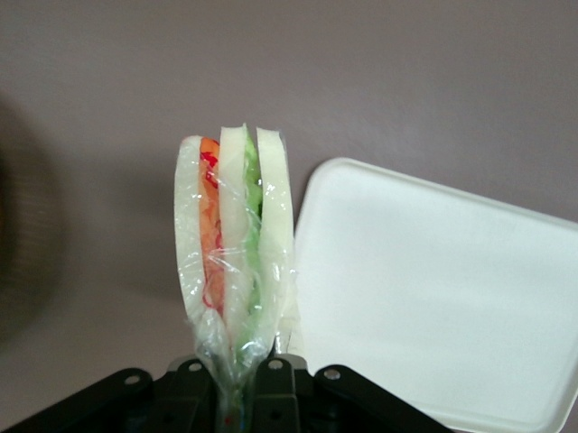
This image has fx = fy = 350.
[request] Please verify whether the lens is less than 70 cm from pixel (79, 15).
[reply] yes
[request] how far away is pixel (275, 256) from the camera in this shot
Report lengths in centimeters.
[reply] 13.0 cm
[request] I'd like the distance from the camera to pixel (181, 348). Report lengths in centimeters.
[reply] 37.1 cm
